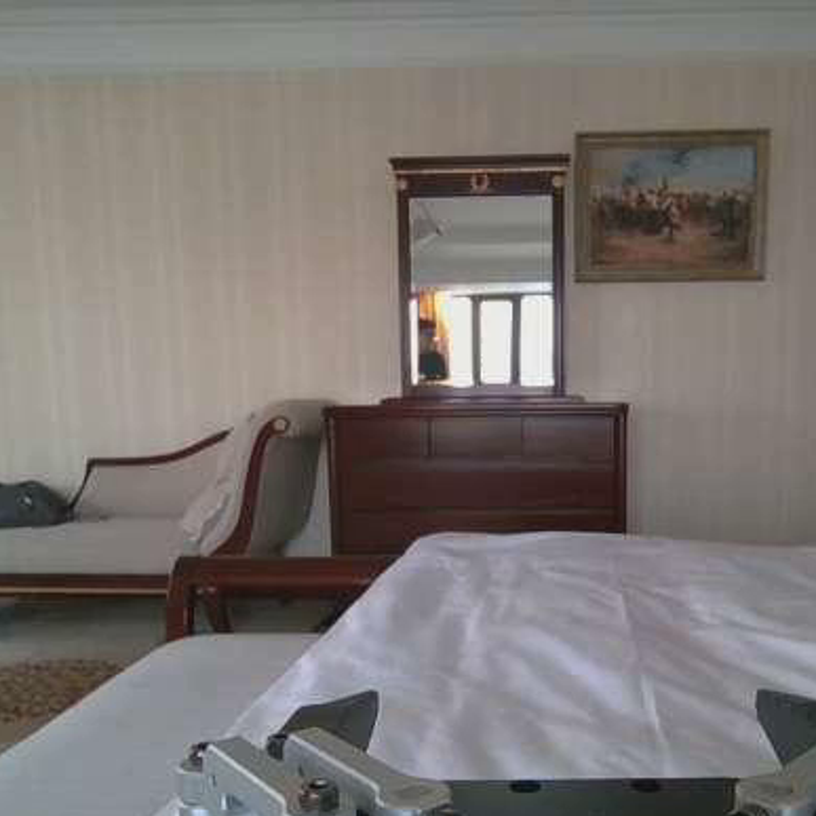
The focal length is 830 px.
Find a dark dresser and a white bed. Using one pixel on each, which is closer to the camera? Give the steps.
Dark dresser: pixel (475, 473), depth ≈ 315.0 cm
White bed: pixel (730, 633), depth ≈ 104.7 cm
Comparison: 104.7 < 315.0
Answer: white bed
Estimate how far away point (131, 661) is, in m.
2.923
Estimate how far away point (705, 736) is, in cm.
75.0
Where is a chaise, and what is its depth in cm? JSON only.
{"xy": [100, 538], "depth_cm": 307.0}
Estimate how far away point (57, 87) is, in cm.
343.1
